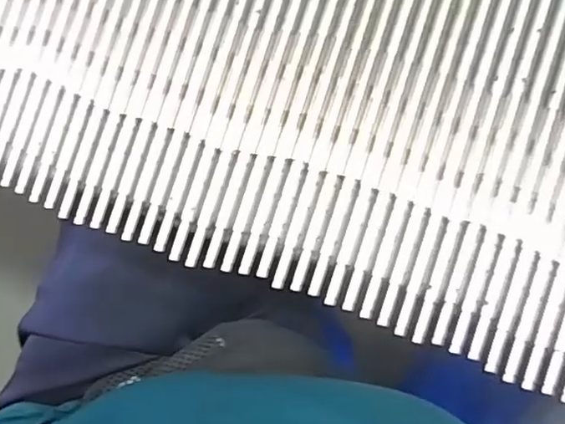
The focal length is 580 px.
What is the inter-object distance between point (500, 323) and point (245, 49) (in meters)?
0.205

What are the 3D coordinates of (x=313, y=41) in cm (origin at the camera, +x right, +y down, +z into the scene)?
(1.3, -9.7, 35.1)

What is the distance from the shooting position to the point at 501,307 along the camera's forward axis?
35.0 centimetres

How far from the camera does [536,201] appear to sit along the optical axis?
1.178 feet

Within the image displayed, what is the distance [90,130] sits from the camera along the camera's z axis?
0.330m

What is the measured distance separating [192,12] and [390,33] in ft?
0.370

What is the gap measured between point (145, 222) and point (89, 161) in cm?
4.9

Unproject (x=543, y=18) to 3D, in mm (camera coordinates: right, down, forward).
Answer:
(135, -106, 368)

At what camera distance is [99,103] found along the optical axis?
331mm

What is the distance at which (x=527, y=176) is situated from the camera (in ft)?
1.177

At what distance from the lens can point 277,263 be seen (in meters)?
0.338

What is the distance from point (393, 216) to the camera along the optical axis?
1.140ft

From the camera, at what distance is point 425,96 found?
0.356m

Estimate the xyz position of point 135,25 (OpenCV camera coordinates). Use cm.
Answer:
(-8.9, -11.1, 33.8)

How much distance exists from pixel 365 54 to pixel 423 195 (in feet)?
0.280

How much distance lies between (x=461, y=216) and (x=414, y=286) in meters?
0.046

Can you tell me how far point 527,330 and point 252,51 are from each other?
0.213 metres

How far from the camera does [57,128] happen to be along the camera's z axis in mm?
327
